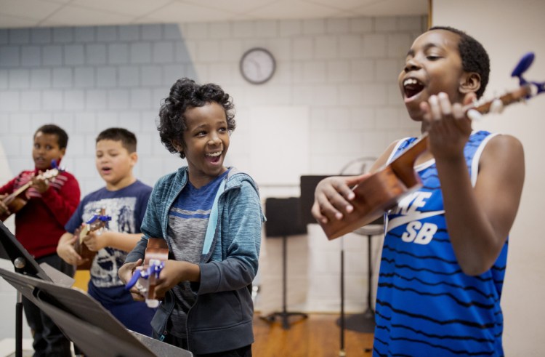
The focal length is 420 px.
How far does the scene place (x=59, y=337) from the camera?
2.57 m

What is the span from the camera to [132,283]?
2.89 ft

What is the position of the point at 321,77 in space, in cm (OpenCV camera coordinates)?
(48, -99, 416)

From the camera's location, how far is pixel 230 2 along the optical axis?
3.71 metres

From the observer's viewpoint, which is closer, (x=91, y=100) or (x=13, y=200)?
(x=13, y=200)

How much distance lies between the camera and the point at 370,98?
4.13 metres

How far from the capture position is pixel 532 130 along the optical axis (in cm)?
261

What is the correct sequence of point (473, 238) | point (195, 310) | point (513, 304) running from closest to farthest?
point (473, 238) → point (195, 310) → point (513, 304)

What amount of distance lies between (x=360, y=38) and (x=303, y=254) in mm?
2160

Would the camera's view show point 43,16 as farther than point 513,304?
Yes

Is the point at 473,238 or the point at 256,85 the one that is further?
the point at 256,85

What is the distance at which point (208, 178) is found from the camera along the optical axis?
1.31m

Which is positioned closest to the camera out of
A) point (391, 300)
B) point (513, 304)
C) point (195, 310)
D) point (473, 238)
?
point (473, 238)

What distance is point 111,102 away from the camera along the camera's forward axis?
14.2ft

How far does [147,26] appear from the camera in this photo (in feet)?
14.1

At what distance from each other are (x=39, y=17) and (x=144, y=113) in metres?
1.32

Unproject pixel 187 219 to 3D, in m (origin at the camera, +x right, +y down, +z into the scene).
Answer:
(-0.25, 0.12, 1.23)

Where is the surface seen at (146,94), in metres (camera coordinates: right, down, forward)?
(-1.28, -0.85, 4.30)

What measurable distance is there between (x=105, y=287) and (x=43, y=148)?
1.39 meters

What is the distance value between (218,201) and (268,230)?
2.83m

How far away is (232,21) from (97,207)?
2.67 metres

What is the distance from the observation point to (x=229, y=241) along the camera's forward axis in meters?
1.18

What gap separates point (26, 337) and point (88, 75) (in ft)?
8.38
